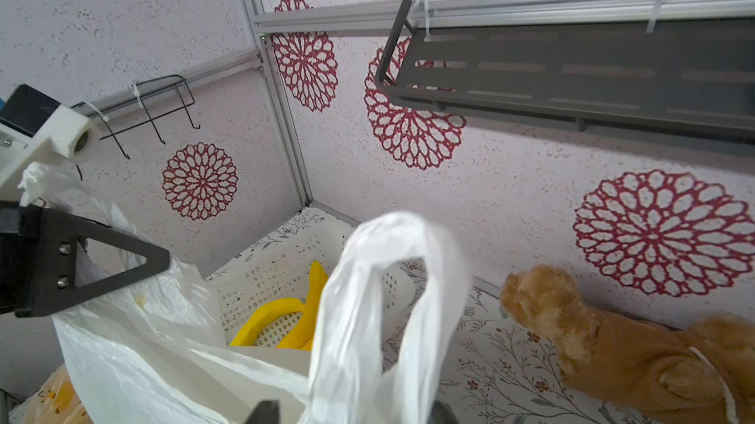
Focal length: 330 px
Lining my fingers up with the bag @ x=172, y=390 takes a sideways move of 11.7 centimetres left.
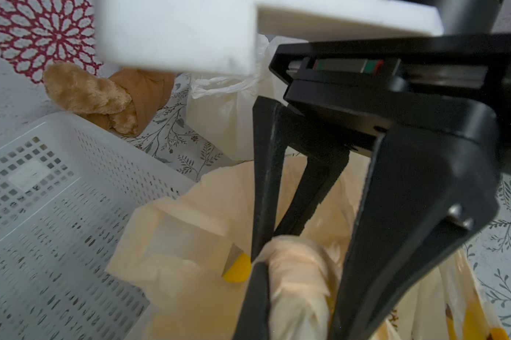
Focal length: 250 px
Lining my fingers up with the white perforated basket @ x=33, y=299 takes a sideways move of 29.3 centimetres left.
